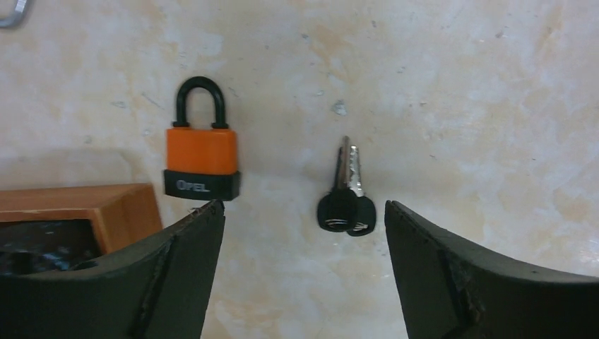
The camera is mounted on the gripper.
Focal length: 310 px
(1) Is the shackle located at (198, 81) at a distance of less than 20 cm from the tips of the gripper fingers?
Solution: yes
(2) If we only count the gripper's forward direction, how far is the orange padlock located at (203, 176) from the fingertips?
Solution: 31 mm forward.
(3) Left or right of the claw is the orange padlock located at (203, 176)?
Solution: I'm going with left.
